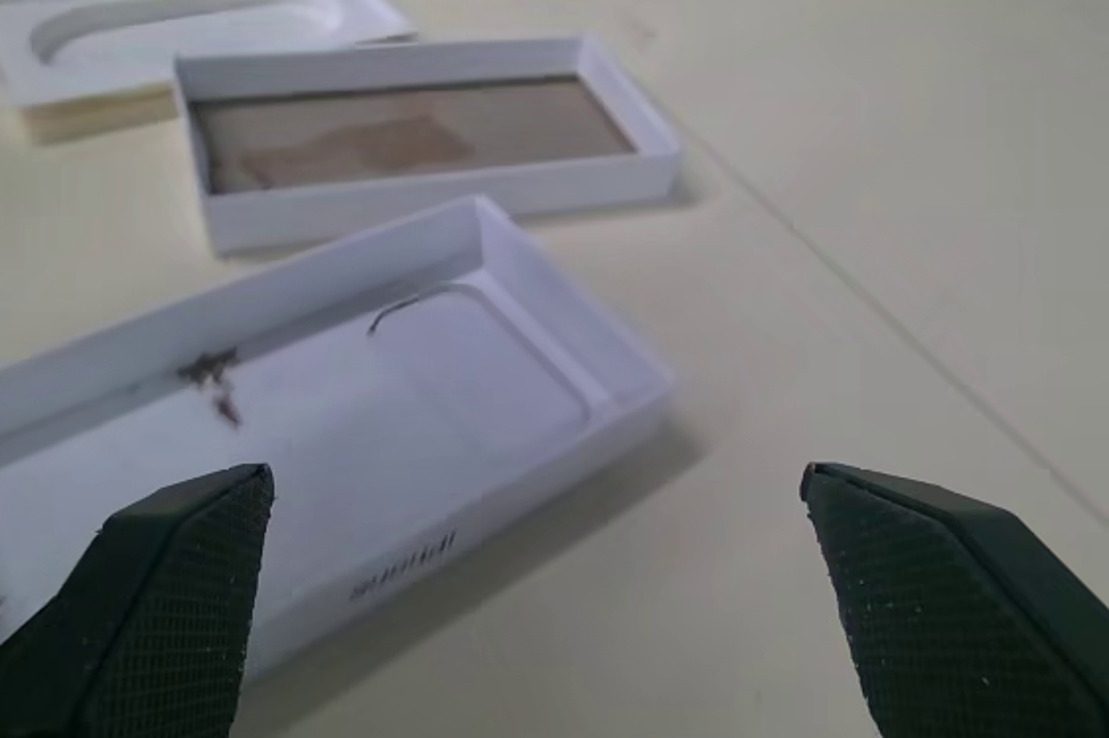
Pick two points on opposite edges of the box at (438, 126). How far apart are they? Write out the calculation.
Actual span ≈ 18.6 cm
Endpoints: (191, 157), (648, 100)
Apparent span = sqrt((648 - 191)^2 + (157 - 100)^2) = 461 px
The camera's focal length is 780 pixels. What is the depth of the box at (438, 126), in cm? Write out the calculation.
Depth = focal length * actual span / apparent span = 780 * 18.6 / 461 = 31.5 cm
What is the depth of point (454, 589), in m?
0.192
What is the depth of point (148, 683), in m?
0.065
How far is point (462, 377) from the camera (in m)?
0.235
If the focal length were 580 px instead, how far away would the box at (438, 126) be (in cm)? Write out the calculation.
Depth = focal length * actual span / apparent span = 580 * 18.6 / 461 = 23.4 cm
